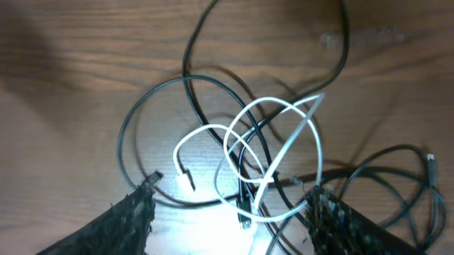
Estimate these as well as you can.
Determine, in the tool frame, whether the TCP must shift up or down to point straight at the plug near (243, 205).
down
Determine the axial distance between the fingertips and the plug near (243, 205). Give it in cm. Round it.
14 cm
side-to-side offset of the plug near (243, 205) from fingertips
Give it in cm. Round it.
right by 2 cm
